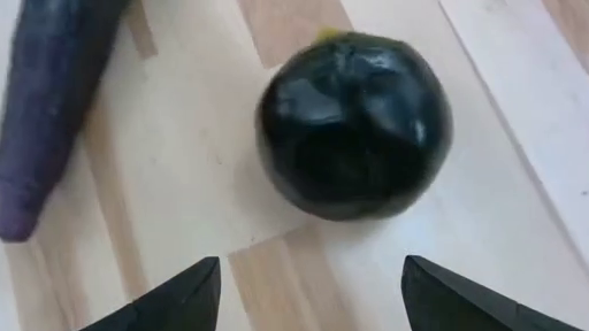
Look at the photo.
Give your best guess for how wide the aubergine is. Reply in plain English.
I'd say 6.1 centimetres.
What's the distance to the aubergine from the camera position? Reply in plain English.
About 10.6 centimetres.
